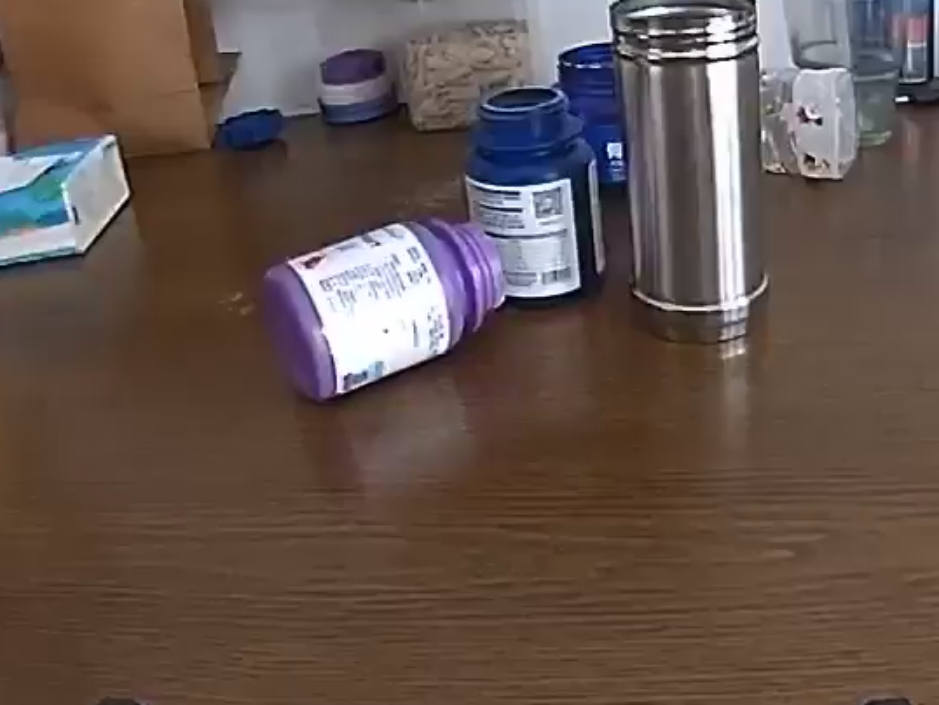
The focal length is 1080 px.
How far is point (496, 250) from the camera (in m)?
0.488
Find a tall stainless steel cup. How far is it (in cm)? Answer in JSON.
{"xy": [692, 161], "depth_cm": 43.9}
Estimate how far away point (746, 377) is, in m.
0.450
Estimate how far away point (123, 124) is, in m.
0.825
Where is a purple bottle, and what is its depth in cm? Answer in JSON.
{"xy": [374, 309], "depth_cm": 44.6}
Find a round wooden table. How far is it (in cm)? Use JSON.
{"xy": [610, 597], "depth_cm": 35.0}
